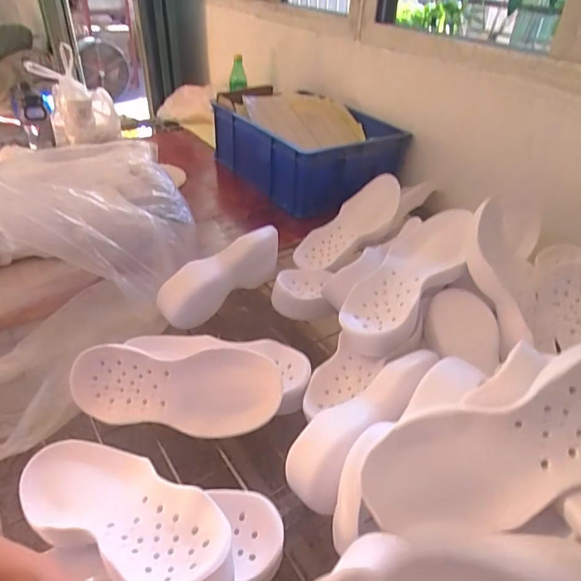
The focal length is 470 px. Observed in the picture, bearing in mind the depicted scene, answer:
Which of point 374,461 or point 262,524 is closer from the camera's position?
point 374,461

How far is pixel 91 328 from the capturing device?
0.81m

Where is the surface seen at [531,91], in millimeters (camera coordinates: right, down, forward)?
(470, -388, 912)

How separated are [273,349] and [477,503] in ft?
1.23

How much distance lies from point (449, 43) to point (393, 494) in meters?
0.99

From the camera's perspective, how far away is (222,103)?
1270mm

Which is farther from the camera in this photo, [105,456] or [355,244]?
[355,244]

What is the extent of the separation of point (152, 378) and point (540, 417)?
18.99 inches

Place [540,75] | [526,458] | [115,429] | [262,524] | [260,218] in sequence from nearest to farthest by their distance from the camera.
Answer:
1. [526,458]
2. [262,524]
3. [115,429]
4. [540,75]
5. [260,218]

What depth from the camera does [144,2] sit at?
2.28 metres

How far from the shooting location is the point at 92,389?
0.67 meters

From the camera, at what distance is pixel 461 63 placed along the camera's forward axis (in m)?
1.03

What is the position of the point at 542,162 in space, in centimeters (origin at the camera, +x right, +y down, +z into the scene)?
(51.5, -26.1, 95.5)

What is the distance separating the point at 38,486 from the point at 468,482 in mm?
461

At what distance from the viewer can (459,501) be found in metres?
0.42

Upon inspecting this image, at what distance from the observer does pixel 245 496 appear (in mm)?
533

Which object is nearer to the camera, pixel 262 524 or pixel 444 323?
pixel 262 524

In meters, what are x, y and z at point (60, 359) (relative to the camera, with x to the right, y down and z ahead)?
(-0.367, 0.110, 0.747)

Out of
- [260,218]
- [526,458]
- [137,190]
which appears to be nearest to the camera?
[526,458]

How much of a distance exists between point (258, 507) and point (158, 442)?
7.61 inches

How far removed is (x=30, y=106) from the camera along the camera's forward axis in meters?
1.31

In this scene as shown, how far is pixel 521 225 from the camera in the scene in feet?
2.92
